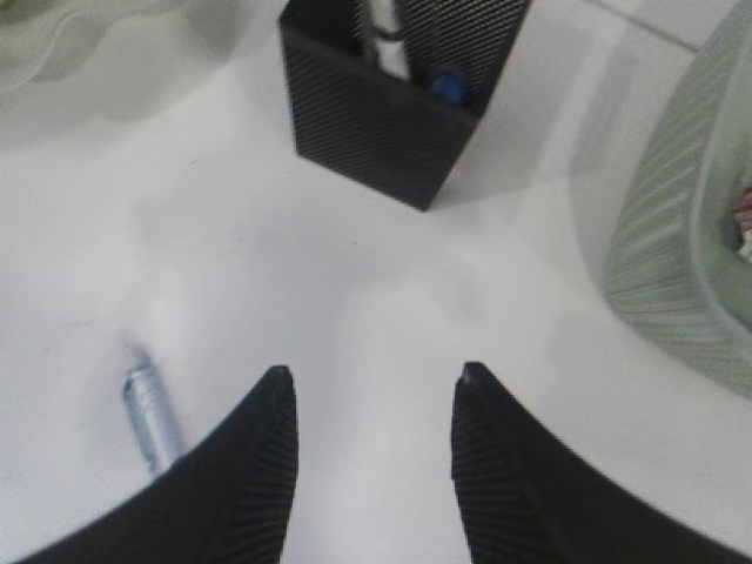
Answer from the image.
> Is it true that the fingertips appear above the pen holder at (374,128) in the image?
no
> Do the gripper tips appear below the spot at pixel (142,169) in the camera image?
yes
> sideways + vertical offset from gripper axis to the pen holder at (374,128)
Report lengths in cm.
0.3 right, 2.8 up
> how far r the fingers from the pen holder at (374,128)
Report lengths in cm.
12.6
